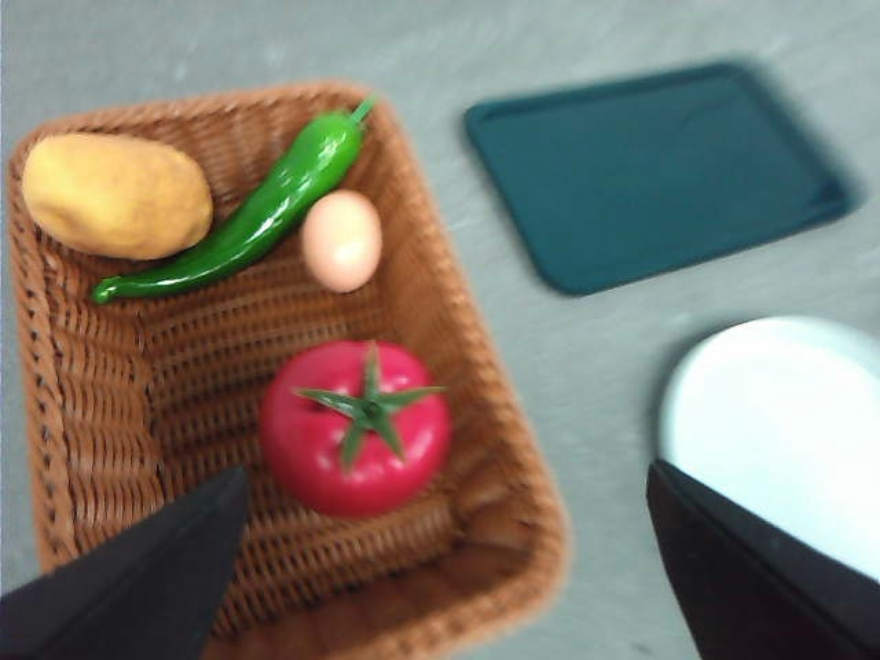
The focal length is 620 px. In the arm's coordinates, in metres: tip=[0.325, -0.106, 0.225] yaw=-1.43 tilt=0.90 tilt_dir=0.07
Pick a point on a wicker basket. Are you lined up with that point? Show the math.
Wicker basket: pixel (145, 388)
Going straight down, the gripper lands at: (418, 598)
Gap right in the image ≈ -0.139 m
Gap up in the image ≈ 0.100 m
Image right, in the arm's axes = (cos(yaw), sin(yaw)) = (cos(-1.43), sin(-1.43)) = (0.140, -0.990)
Image up, in the arm's axes = (-sin(yaw), cos(yaw)) = (0.990, 0.140)
Move = gap right · image right + gap up · image up = -0.139 · (0.140, -0.990) + 0.100 · (0.990, 0.140) = (0.080, 0.152) m
Target = tip + move = (0.325, -0.106) + (0.080, 0.152) = (0.405, 0.046) m
Length of the move = √(0.080² + 0.152²) = 0.172 m
Lined up (within 0.02 m)? 0.172 ≥ 0.02, so no
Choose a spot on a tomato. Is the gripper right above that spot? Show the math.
Tomato: pixel (352, 418)
Going straight down, the gripper lands at: (418, 598)
Gap right in the image ≈ -0.030 m
Gap up in the image ≈ 0.063 m
Image right, in the arm's axes = (cos(yaw), sin(yaw)) = (cos(-1.43), sin(-1.43)) = (0.140, -0.990)
Image up, in the arm's axes = (-sin(yaw), cos(yaw)) = (0.990, 0.140)
Move = gap right · image right + gap up · image up = -0.030 · (0.140, -0.990) + 0.063 · (0.990, 0.140) = (0.058, 0.039) m
Target = tip + move = (0.325, -0.106) + (0.058, 0.039) = (0.383, -0.067) m
Length of the move = √(0.058² + 0.039²) = 0.070 m
Lined up (within 0.02 m)? 0.070 ≥ 0.02, so no
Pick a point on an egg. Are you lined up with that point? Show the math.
Egg: pixel (344, 227)
Going straight down, the gripper lands at: (418, 598)
Gap right in the image ≈ -0.044 m
Gap up in the image ≈ 0.178 m
Image right, in the arm's axes = (cos(yaw), sin(yaw)) = (cos(-1.43), sin(-1.43)) = (0.140, -0.990)
Image up, in the arm's axes = (-sin(yaw), cos(yaw)) = (0.990, 0.140)
Move = gap right · image right + gap up · image up = -0.044 · (0.140, -0.990) + 0.178 · (0.990, 0.140) = (0.170, 0.068) m
Target = tip + move = (0.325, -0.106) + (0.170, 0.068) = (0.495, -0.038) m
Length of the move = √(0.170² + 0.068²) = 0.183 m
Lined up (within 0.02 m)? 0.183 ≥ 0.02, so no
